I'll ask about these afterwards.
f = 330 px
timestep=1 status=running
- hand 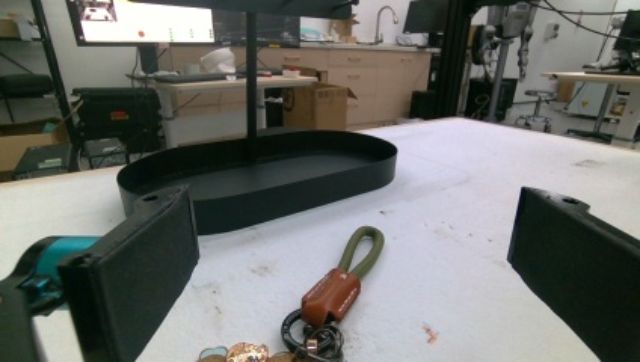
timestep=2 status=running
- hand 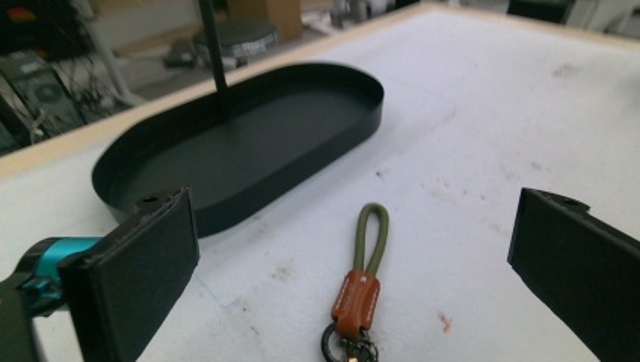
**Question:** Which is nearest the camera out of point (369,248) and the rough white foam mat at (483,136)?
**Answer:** Point (369,248).

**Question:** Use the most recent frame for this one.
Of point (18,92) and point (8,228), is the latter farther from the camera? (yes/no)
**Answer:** No.

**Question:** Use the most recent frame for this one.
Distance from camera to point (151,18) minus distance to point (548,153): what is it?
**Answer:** Roughly 1350 mm.

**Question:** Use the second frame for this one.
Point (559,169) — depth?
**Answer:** Roughly 301 mm.

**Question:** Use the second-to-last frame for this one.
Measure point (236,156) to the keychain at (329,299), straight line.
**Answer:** Roughly 268 mm.

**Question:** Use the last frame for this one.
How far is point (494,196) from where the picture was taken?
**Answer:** Roughly 276 mm.

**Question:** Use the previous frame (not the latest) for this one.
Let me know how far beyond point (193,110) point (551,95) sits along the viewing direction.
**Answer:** Roughly 1354 mm.

